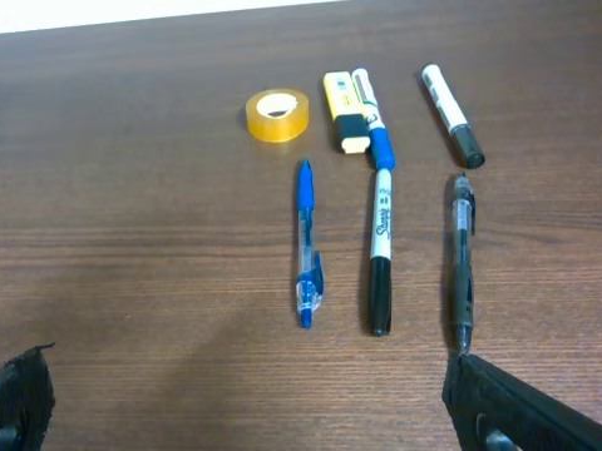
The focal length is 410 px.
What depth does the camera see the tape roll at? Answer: Around 13.9 inches
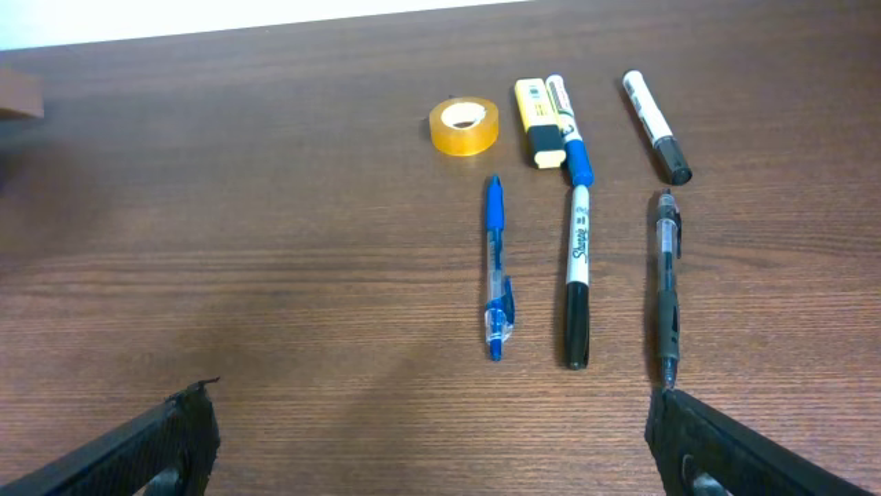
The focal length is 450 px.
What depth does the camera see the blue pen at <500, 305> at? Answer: Around 9.7 inches
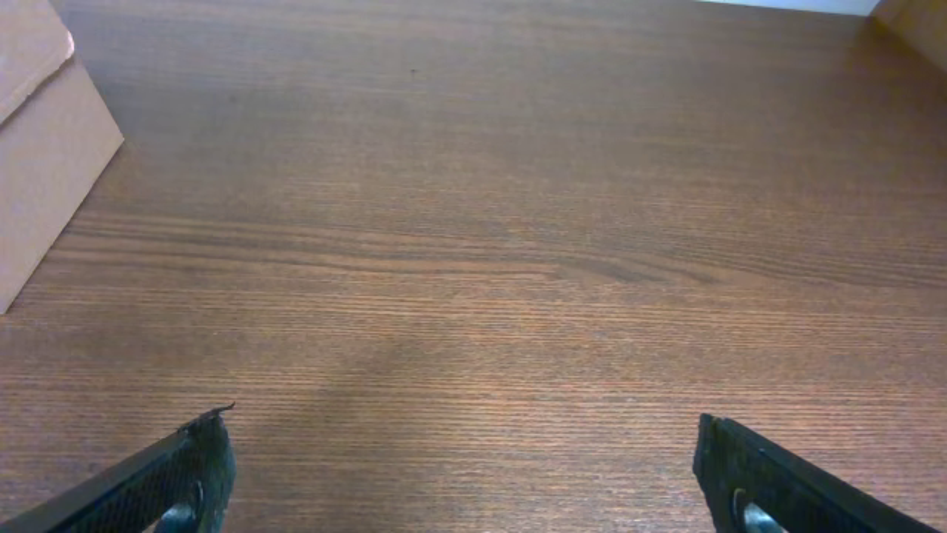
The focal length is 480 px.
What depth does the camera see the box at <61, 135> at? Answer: Around 9.9 inches
